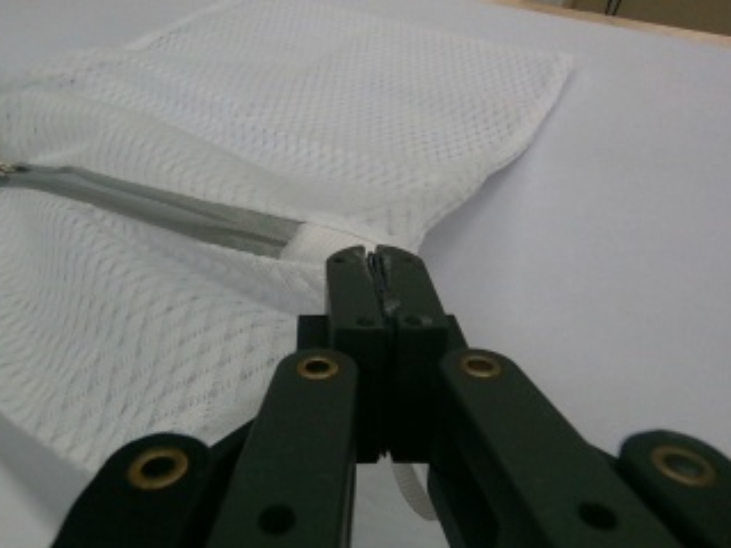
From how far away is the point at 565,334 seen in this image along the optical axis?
0.188 meters

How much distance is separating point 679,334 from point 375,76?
23.1cm

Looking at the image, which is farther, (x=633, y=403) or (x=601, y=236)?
(x=601, y=236)

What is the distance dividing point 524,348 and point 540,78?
0.698 feet

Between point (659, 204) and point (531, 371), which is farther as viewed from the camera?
point (659, 204)

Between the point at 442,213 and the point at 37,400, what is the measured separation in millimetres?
169

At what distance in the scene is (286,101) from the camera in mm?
301

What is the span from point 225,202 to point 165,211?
0.027 m

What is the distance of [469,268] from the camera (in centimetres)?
20.9

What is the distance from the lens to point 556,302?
19.9 centimetres

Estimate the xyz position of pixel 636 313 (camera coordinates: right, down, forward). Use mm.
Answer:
(104, 15, 195)

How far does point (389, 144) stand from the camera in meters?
0.268

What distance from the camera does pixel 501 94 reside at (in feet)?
1.012

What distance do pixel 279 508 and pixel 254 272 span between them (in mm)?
132

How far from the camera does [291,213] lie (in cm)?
21.2

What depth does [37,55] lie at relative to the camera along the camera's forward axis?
0.352 metres

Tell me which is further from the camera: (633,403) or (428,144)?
(428,144)

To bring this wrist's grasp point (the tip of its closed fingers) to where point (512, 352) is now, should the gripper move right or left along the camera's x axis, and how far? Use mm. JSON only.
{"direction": "right", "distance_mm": 50}

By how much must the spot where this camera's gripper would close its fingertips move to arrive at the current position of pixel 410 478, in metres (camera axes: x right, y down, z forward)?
(0.008, 0.048, 0.019)

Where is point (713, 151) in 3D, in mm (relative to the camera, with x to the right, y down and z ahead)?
(184, -65, 270)

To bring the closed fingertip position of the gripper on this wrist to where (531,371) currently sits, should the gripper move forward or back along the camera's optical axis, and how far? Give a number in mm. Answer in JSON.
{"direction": "forward", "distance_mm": 65}

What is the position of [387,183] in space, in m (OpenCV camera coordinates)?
(0.010, -0.044, 0.243)

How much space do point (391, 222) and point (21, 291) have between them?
153 mm

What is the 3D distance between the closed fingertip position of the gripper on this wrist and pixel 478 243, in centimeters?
11.8

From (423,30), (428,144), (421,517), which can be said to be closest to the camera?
(421,517)

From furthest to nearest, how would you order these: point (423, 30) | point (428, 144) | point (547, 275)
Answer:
point (423, 30) → point (428, 144) → point (547, 275)

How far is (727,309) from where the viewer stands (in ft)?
0.651
